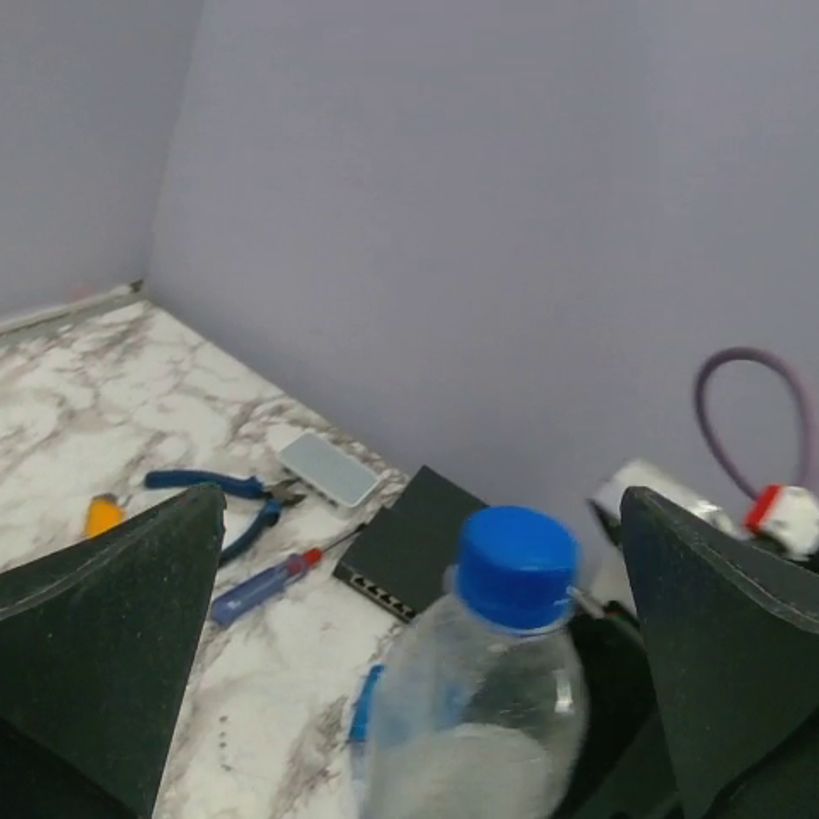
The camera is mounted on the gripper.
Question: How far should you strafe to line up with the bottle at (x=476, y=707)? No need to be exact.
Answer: Right 13 mm.

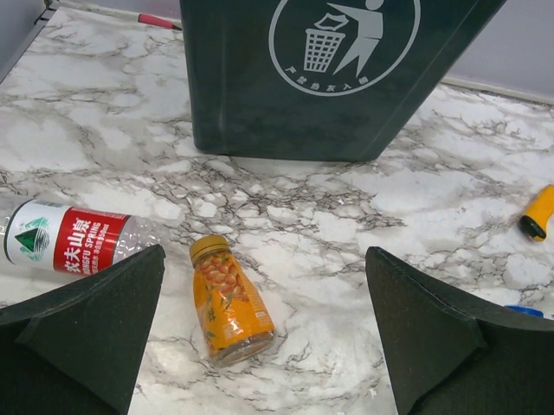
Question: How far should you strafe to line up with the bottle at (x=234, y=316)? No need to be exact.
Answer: Left 31 mm.

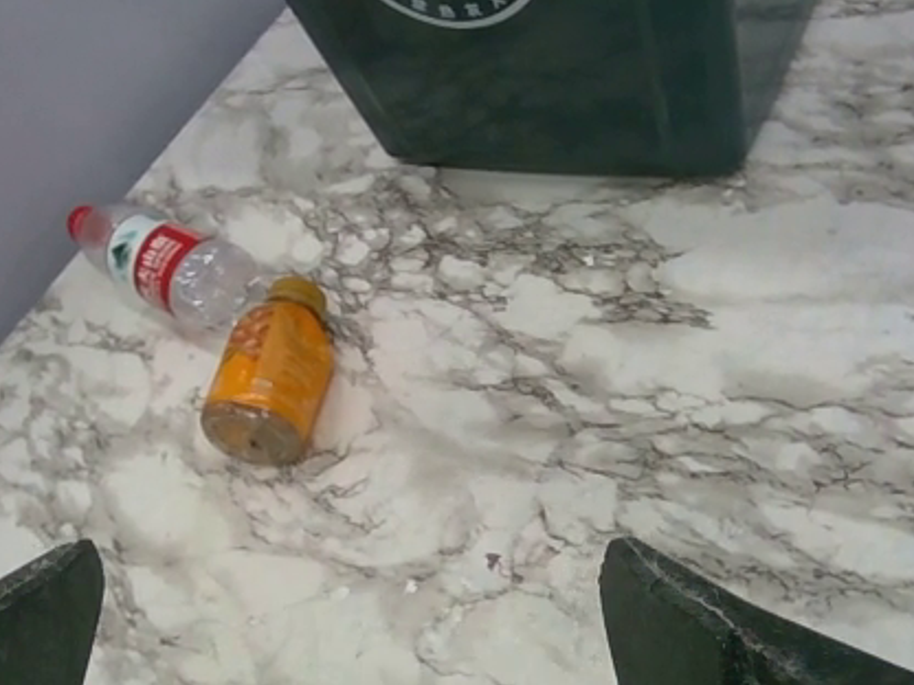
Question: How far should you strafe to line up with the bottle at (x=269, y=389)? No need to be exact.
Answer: Left 56 mm.

